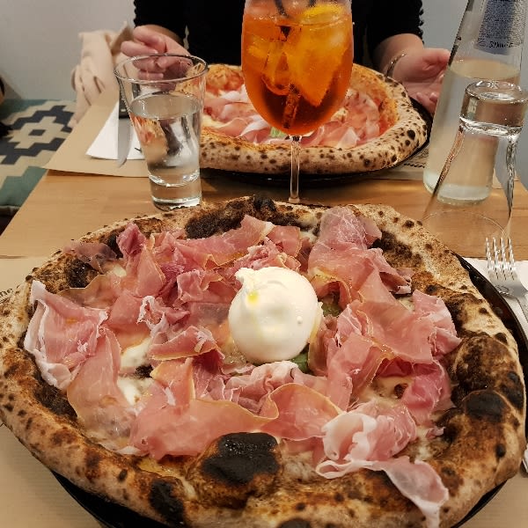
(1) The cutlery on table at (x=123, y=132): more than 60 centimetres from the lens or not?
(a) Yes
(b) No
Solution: (a) Yes
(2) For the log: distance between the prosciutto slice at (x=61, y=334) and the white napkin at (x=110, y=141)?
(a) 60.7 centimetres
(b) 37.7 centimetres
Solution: (b) 37.7 centimetres
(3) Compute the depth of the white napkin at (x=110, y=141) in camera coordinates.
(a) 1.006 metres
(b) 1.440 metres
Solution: (a) 1.006 metres
